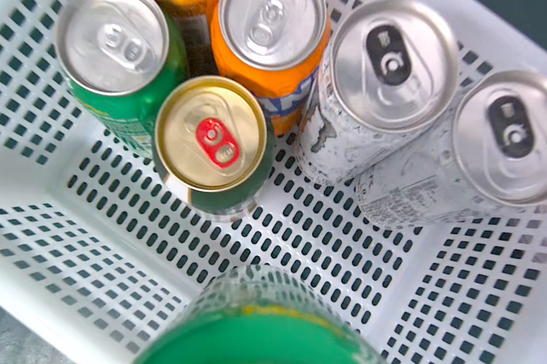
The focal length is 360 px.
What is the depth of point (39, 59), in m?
0.225
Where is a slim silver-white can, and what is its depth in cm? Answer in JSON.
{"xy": [497, 156], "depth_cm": 14.6}
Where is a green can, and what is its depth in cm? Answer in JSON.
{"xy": [120, 49], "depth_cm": 17.1}
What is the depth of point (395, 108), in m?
0.147
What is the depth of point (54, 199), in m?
0.275
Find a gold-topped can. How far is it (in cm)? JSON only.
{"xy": [213, 129], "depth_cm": 17.1}
